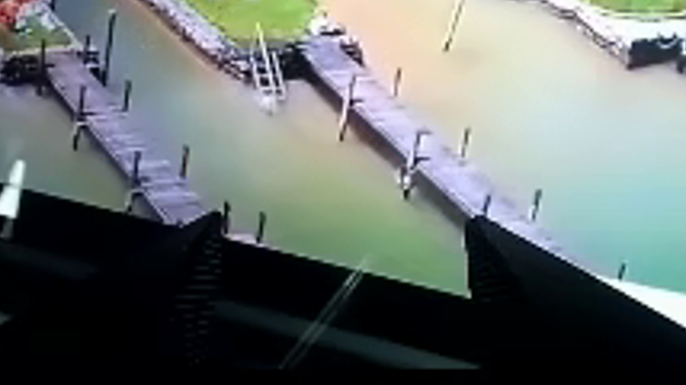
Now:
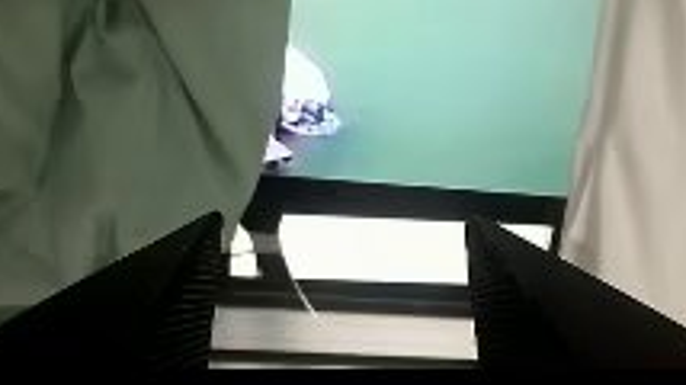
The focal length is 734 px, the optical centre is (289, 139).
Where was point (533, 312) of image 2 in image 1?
on the gripper
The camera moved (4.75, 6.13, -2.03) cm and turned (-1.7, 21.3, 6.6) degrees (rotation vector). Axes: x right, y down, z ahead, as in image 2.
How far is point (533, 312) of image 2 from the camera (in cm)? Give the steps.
Same point in image 1: it moves with the camera, so can't triangulate
Depth by eye: about 12.9 cm
